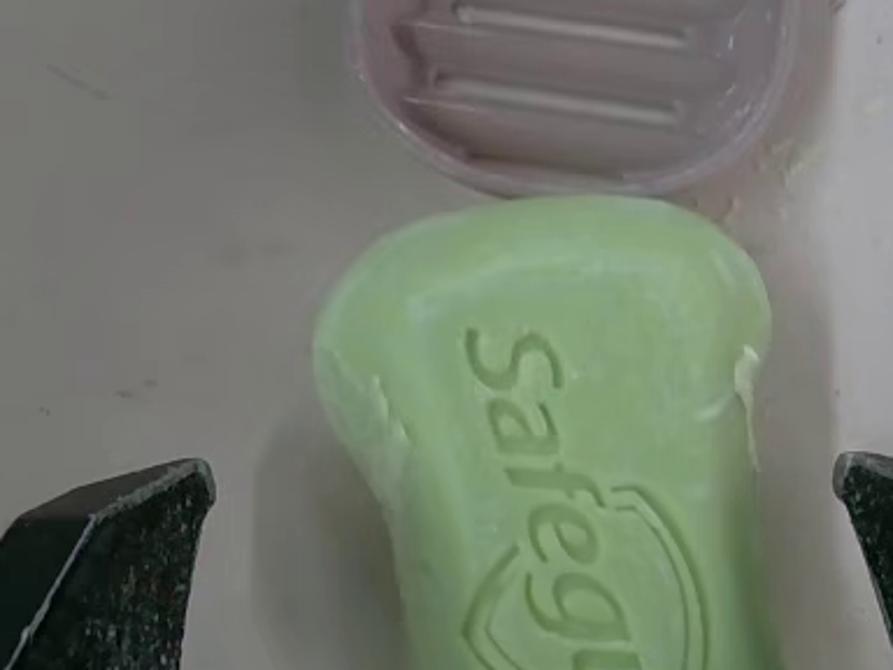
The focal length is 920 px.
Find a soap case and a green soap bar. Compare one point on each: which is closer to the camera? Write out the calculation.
Soap case: at (563, 33), depth: about 12.5 cm
Green soap bar: at (538, 364), depth: about 9.0 cm
Comparison: 9.0 < 12.5
Answer: green soap bar
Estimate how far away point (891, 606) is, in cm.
9.2
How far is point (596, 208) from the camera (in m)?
0.10
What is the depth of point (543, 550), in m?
0.09
